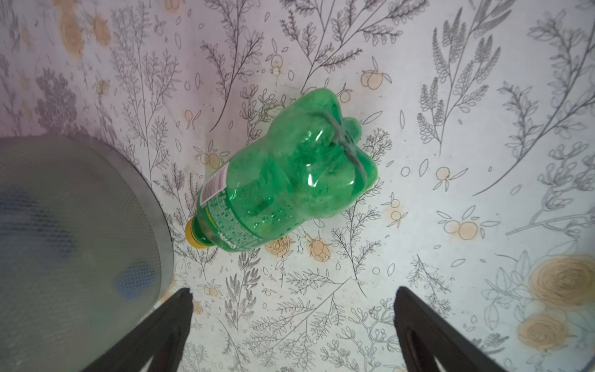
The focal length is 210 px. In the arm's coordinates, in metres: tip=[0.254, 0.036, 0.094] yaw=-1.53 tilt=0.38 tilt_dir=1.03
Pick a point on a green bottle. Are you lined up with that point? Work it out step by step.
Green bottle: pixel (283, 180)
Going straight down, the gripper lands at: (324, 219)
Error right in the picture ~ -0.010 m
Error up in the picture ~ 0.047 m
Picture right, in the arm's axes = (cos(yaw), sin(yaw)) = (cos(-1.53), sin(-1.53)) = (0.041, -0.999)
Picture up, in the arm's axes = (-sin(yaw), cos(yaw)) = (0.999, 0.041)
Move = error right * picture right + error up * picture up = -0.010 * (0.041, -0.999) + 0.047 * (0.999, 0.041) = (0.047, 0.012) m
New position = tip + move = (0.254, 0.036) + (0.047, 0.012) = (0.301, 0.048) m
Distance to move = sqrt(0.047**2 + 0.012**2) = 0.049 m
Lined up (within 0.02 m)? 0.049 >= 0.02, so no
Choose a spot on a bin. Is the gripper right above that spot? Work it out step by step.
Bin: pixel (64, 225)
Going straight down, the gripper lands at: (324, 219)
Error right in the picture ~ -0.175 m
Error up in the picture ~ 0.005 m (as if seen from straight overhead; perspective puts the point's pixel below the landing spot)
Picture right, in the arm's axes = (cos(yaw), sin(yaw)) = (cos(-1.53), sin(-1.53)) = (0.041, -0.999)
Picture up, in the arm's axes = (-sin(yaw), cos(yaw)) = (0.999, 0.041)
Move = error right * picture right + error up * picture up = -0.175 * (0.041, -0.999) + 0.005 * (0.999, 0.041) = (-0.002, 0.175) m
New position = tip + move = (0.254, 0.036) + (-0.002, 0.175) = (0.252, 0.211) m
Distance to move = sqrt((-0.002)**2 + 0.175**2) = 0.175 m
Lined up (within 0.02 m)? 0.175 >= 0.02, so no
